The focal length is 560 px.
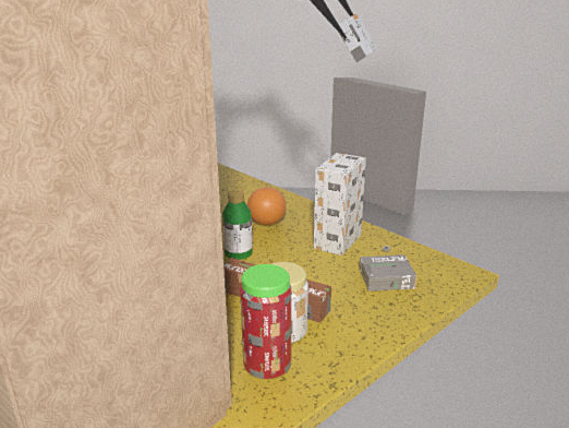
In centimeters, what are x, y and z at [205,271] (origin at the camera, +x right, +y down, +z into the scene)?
(-8.5, 6.1, 59.8)

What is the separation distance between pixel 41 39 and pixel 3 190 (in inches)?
4.37

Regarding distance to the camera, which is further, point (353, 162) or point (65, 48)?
point (353, 162)

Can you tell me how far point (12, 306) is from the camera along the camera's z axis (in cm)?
43.2

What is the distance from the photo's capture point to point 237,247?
104.5 cm

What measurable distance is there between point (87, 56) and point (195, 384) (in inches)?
15.09

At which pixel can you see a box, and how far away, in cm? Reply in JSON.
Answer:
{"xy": [387, 273], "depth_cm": 96.2}

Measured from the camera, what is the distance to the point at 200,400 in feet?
2.141

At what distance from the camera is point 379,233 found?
1.155m

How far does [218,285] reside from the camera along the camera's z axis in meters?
0.629

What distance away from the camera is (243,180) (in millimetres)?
1415

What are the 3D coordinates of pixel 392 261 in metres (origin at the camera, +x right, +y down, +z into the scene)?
(0.191, 0.084, 0.999)

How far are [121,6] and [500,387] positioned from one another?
178.1cm

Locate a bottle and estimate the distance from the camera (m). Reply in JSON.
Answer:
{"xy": [237, 227], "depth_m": 1.028}

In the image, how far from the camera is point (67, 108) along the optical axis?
42.4 centimetres

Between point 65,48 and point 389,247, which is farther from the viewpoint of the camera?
point 389,247

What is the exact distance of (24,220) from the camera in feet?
1.380

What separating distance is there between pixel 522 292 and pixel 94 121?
2.242 meters
